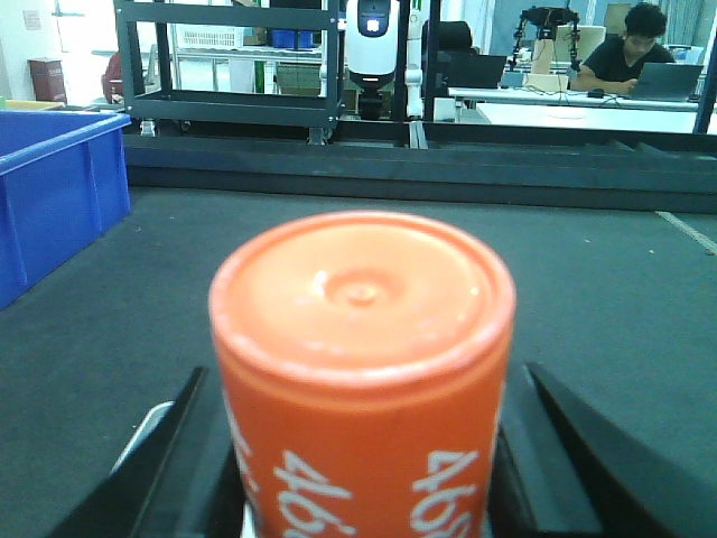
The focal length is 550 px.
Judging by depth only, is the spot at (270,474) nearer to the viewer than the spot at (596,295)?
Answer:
yes
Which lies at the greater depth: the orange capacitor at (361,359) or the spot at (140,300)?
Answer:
Of the two, the orange capacitor at (361,359) and the spot at (140,300), the farther is the spot at (140,300).
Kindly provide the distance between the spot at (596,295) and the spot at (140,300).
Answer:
Going straight from the spot at (596,295) to the spot at (140,300) covers 59.7cm.
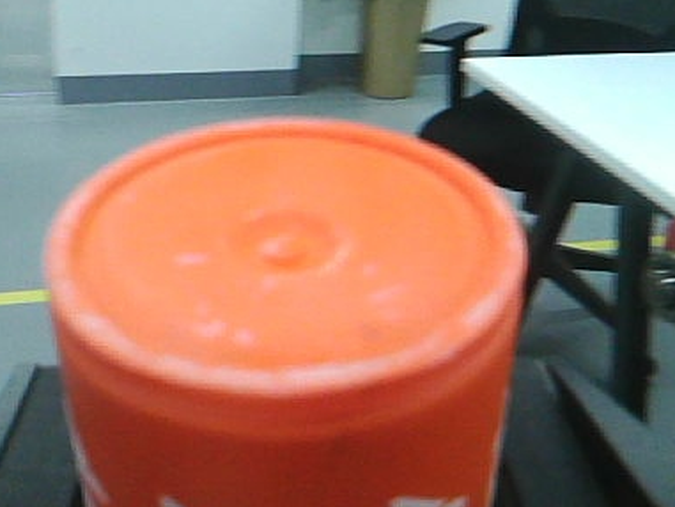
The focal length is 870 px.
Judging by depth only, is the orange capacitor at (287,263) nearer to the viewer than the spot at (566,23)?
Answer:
yes
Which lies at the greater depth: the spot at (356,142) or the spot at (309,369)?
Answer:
Of the two, the spot at (356,142) and the spot at (309,369), the farther is the spot at (356,142).
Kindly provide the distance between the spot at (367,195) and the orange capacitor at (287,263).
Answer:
Going straight from the spot at (367,195) to the orange capacitor at (287,263) covers 1.3cm.
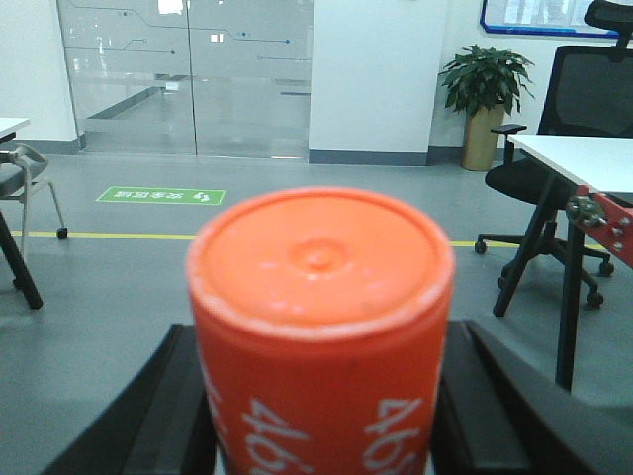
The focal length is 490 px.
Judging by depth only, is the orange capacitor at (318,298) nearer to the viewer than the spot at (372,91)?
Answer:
yes
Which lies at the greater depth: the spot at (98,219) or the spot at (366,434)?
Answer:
Of the two, the spot at (98,219) and the spot at (366,434), the farther is the spot at (98,219).
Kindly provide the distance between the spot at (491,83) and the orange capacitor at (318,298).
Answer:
Going straight from the spot at (491,83) to the orange capacitor at (318,298) covers 390.8cm.
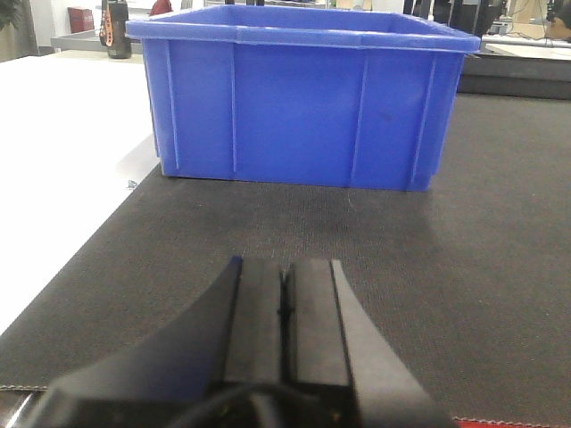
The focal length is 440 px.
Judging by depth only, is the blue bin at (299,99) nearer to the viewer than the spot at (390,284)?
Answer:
no
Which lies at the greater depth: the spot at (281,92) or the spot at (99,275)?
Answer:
Of the two, the spot at (281,92) and the spot at (99,275), the farther is the spot at (281,92).
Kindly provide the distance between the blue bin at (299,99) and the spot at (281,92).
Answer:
Going straight from the blue bin at (299,99) to the spot at (281,92) covers 2.0cm.
